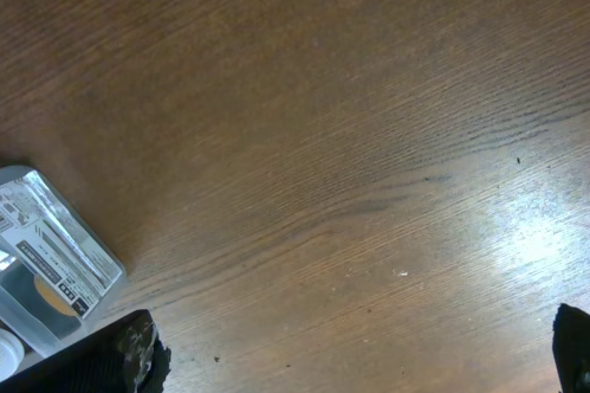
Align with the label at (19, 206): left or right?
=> Confirmed: left.
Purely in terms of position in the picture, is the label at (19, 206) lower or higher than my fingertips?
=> In the picture, the label at (19, 206) appears higher than the fingertips.
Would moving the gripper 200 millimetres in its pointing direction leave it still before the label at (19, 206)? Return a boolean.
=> False
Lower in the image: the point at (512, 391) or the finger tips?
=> In the image, the point at (512, 391) appears lower than the finger tips.
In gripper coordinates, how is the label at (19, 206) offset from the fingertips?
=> Go 195 millimetres left, 32 millimetres down and 132 millimetres forward.
